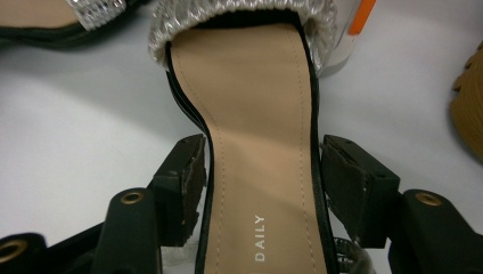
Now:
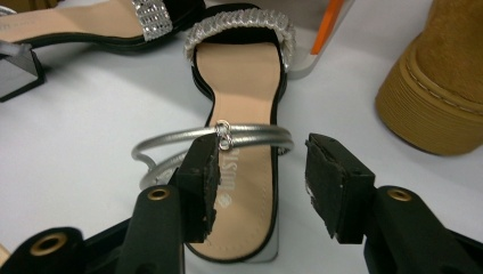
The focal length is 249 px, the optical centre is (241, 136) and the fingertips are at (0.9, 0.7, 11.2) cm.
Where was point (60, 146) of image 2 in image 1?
out of view
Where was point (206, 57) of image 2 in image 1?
[187, 56]
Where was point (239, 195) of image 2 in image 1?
out of view
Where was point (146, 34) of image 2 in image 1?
[84, 21]
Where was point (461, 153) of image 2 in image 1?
out of view
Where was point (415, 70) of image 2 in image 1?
out of view
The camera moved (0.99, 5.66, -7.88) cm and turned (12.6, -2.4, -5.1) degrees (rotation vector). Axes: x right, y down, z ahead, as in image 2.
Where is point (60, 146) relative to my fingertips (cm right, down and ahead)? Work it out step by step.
Match in image 1: out of view, so can't triangulate
Estimated depth ~ 21.8 cm
Right of the camera ~ -16.0 cm
Down from the camera ~ 0.9 cm
From the fingertips = (right, down, depth) - fingertips = (-16.0, 0.9, 21.8) - (0.9, 0.7, 11.2) = (-16.9, 0.2, 10.6) cm
Between the fingers? no
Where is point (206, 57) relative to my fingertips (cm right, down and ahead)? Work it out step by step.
Match in image 1: (187, 56)
Lens distortion: small
With the camera's turn undone = (187, 56) rotated by (-12.6, 2.4, 5.1) degrees = (205, 110)
Disparity in y = 110 - 57 = 53 px
Pixels from centre = 110 - 136 = -26 px
Depth = (focal length * move down - pixels from centre * move ahead) / disparity = (249 * 5.66 - (-26) * (-7.88)) / 53 = (1409.34 - 204.88) / 53 = 1204.46 / 53 = 22.7 cm
Right of the camera = (x - centre x) * depth / focal length = (206 - 241) * 22.7 / 249 = -3.2 cm
Down from the camera = (y - centre y) * depth / focal length = (57 - 136) * 22.7 / 249 = -7.2 cm
From the fingertips = (right, down, depth) - fingertips = (-3.2, -7.2, 22.7) - (0.9, 0.7, 11.2) = (-4.1, -7.9, 11.5) cm
Between the fingers? no
